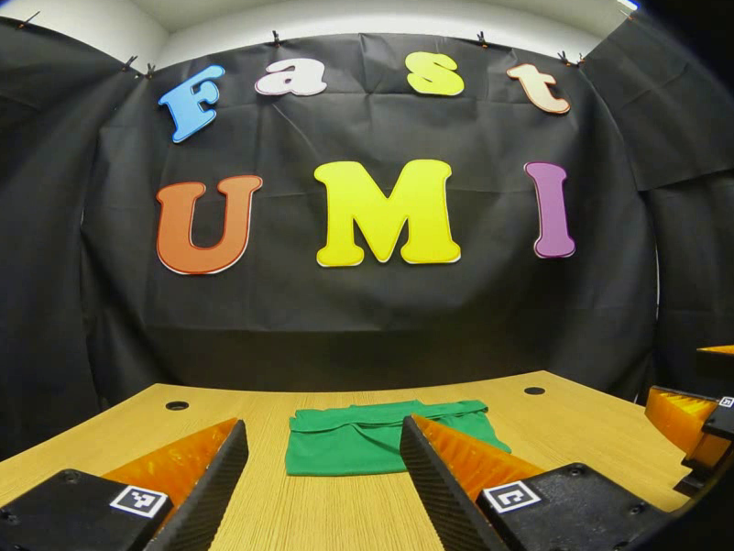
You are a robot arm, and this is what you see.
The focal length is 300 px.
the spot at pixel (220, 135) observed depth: 65.2 cm.
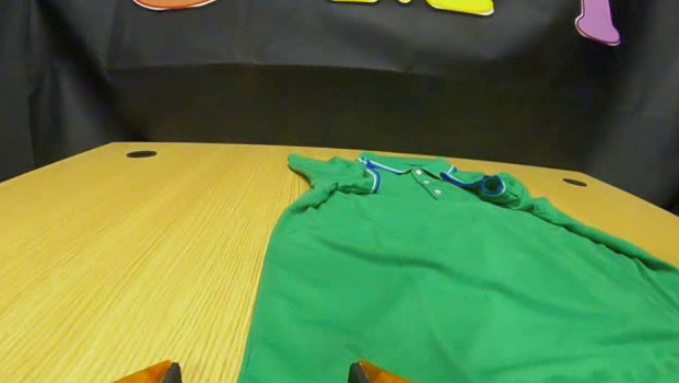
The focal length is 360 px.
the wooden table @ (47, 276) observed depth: 17.0 cm.
